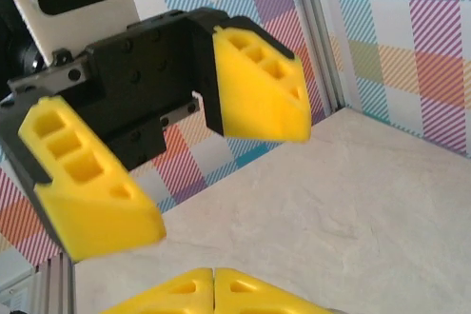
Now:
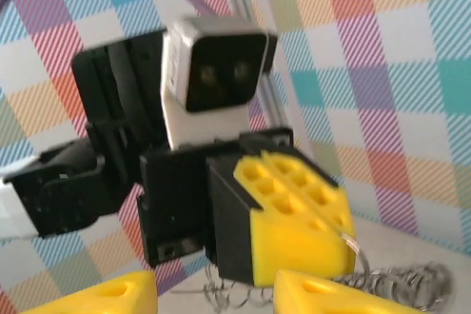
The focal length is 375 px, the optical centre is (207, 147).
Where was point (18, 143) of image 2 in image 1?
hidden
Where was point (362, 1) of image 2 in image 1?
out of view
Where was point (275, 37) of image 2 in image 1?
moved
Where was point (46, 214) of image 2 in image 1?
moved
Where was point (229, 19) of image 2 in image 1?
moved
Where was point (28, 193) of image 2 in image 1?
moved
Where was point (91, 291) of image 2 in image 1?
on the gripper
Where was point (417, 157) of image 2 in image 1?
out of view
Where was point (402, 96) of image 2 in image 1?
out of view
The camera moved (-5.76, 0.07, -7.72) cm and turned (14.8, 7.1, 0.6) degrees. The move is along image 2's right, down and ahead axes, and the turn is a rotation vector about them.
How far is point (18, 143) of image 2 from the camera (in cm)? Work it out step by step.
Match in image 1: hidden, so can't triangulate
Depth ≈ 72.0 cm
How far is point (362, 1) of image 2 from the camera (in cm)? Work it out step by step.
Match in image 1: out of view, so can't triangulate
Depth ≈ 62.3 cm
